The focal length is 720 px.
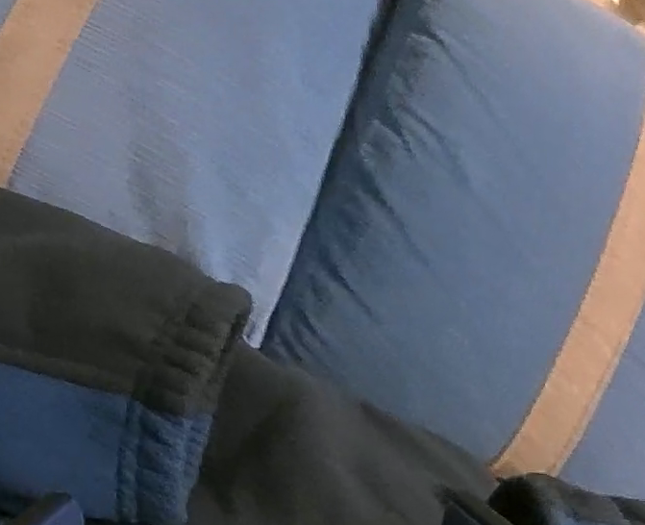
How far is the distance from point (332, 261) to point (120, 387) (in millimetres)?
202

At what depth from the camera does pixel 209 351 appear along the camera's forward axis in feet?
0.750

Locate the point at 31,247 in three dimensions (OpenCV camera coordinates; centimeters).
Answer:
(-10.4, -0.7, 24.1)

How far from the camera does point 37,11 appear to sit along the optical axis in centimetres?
33.8

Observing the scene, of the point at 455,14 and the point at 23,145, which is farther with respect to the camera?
the point at 455,14

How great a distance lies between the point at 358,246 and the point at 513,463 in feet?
0.551

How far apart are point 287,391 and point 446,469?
0.280 ft

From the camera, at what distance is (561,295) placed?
0.406 metres

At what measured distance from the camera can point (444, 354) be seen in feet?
1.327

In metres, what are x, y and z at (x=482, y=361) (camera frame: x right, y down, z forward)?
(0.094, 0.056, 0.406)

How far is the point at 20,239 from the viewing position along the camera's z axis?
0.799ft

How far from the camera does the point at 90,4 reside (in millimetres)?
346

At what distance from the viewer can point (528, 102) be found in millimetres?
401

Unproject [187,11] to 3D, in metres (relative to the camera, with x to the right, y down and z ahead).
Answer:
(-0.070, -0.137, 0.364)

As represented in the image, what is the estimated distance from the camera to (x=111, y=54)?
0.351m

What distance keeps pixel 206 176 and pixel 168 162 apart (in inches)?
0.83

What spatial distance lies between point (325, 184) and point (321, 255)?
0.138 ft

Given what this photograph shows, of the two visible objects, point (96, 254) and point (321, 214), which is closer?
point (96, 254)

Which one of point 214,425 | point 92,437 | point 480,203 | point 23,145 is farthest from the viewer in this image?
point 480,203

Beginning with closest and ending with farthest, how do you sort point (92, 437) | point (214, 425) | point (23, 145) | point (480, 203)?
point (92, 437), point (214, 425), point (23, 145), point (480, 203)

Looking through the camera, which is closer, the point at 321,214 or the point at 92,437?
the point at 92,437

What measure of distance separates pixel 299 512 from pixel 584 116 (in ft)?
0.966

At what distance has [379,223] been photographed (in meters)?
0.399
